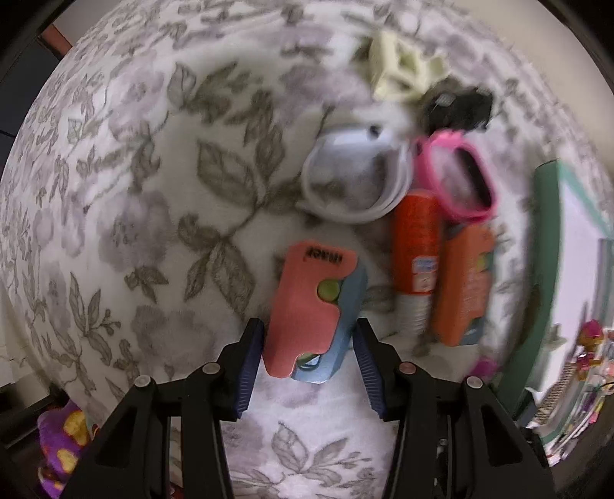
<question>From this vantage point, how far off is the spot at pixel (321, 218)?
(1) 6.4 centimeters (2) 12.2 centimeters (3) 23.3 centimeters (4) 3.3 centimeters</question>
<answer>2</answer>
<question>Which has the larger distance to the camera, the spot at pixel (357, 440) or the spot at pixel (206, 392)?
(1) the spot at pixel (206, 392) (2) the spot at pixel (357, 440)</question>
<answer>2</answer>
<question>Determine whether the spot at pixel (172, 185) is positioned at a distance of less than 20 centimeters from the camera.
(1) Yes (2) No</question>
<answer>1</answer>
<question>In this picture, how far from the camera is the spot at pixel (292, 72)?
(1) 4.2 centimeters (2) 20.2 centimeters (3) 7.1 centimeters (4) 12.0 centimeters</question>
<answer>4</answer>
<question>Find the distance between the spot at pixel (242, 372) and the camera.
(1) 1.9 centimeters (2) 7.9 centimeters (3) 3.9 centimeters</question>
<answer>2</answer>
